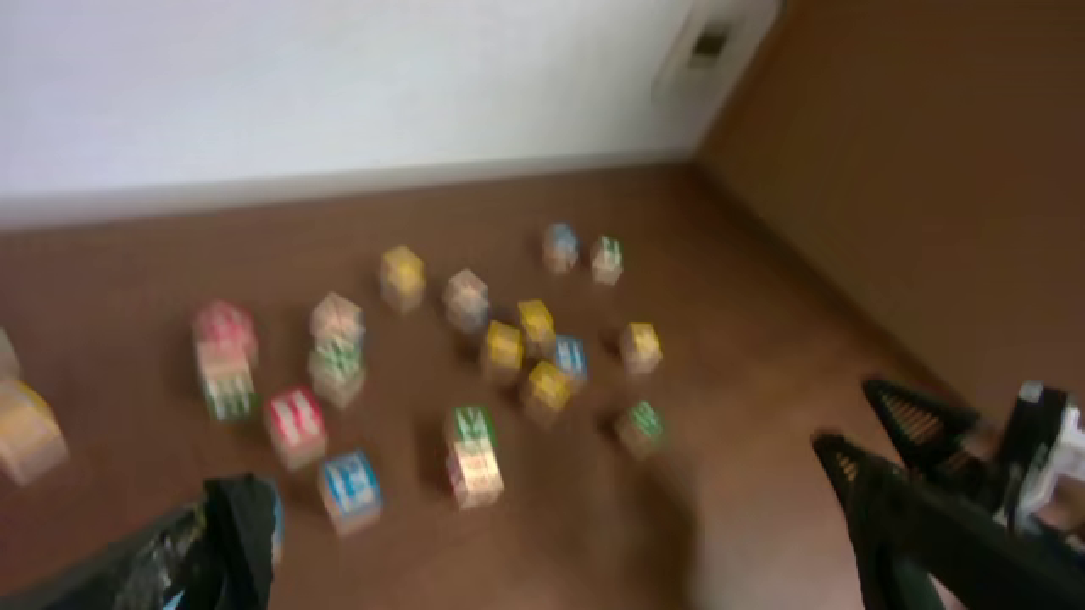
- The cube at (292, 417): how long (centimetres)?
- 5.5 cm, roughly.
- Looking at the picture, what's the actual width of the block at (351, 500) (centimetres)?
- Around 3.8 cm across.
